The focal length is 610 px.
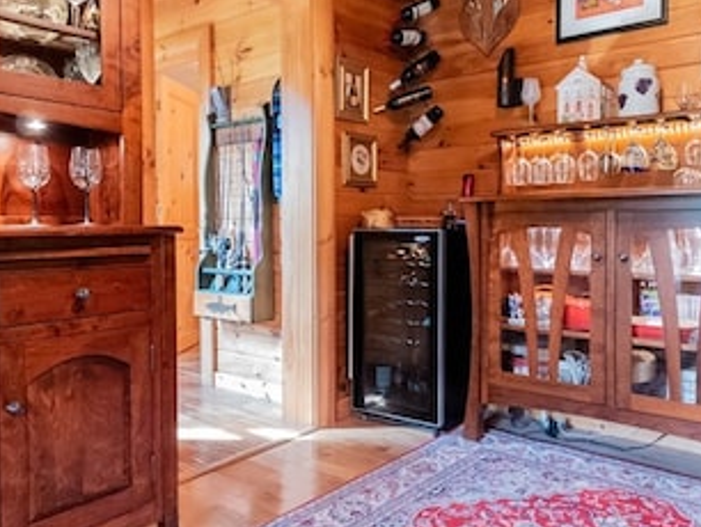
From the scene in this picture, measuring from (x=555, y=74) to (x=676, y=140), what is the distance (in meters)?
0.69

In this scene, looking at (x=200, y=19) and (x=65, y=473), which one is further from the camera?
(x=200, y=19)

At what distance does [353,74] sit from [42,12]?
1.69 m

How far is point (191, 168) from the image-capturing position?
4.69 metres

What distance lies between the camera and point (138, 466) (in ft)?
6.00

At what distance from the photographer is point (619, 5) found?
9.15 feet

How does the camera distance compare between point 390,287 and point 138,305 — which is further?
point 390,287

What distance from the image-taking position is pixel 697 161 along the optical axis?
8.46 ft

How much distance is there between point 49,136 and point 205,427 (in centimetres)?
168

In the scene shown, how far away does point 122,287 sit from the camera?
1775 mm

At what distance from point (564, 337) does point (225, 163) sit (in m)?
2.24

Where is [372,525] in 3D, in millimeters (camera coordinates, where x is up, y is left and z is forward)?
(-854, -78, 2047)

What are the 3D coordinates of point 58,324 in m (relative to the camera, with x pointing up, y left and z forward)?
(-0.15, 0.75, 1.63)

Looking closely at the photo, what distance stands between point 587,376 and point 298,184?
1637 mm

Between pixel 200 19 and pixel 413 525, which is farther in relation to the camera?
pixel 200 19

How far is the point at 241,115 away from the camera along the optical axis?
3723 mm

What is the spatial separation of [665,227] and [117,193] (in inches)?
77.7

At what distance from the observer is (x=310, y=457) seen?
2.72m

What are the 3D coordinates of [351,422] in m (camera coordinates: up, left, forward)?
(-0.82, -0.02, 3.22)

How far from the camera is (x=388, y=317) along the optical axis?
10.2ft

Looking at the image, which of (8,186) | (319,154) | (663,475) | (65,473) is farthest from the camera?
(319,154)

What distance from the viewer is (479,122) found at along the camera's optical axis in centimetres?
328

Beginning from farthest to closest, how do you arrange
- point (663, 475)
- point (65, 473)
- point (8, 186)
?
point (663, 475), point (8, 186), point (65, 473)
